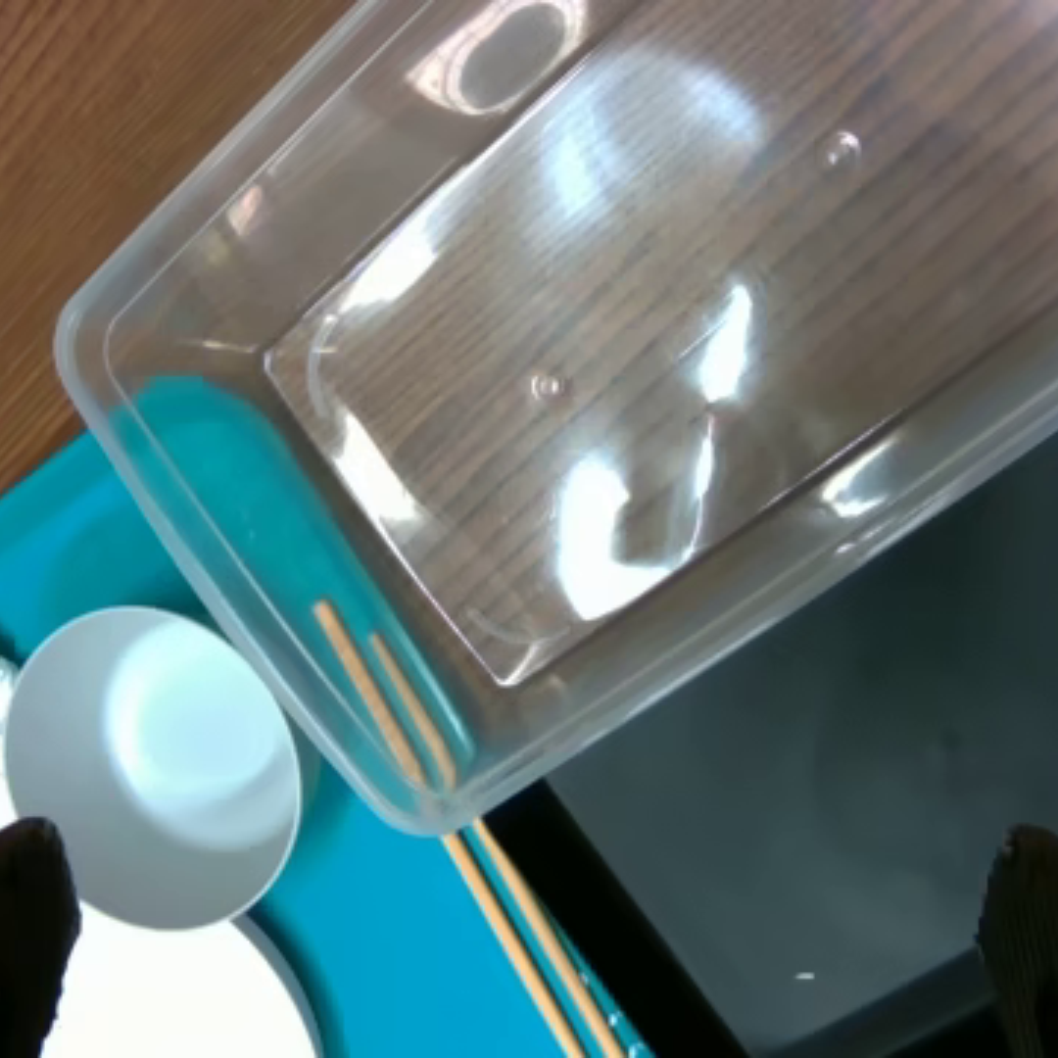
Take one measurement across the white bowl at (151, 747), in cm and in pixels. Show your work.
Actual size ≈ 12.5 cm
Edge pixels: (56, 632), (254, 902)
Apparent size = sqrt((254 - 56)^2 + (902 - 632)^2) = 335 px
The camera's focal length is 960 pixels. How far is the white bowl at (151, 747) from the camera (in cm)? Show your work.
Distance from the camera = focal length * actual size / apparent size = 960 * 12.5 / 335 = 35.8 cm
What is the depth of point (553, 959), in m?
0.36
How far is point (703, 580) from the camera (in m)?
0.33
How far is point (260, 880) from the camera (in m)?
0.36
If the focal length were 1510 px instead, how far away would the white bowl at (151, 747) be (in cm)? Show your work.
Distance from the camera = focal length * actual size / apparent size = 1510 * 12.5 / 335 = 56.3 cm
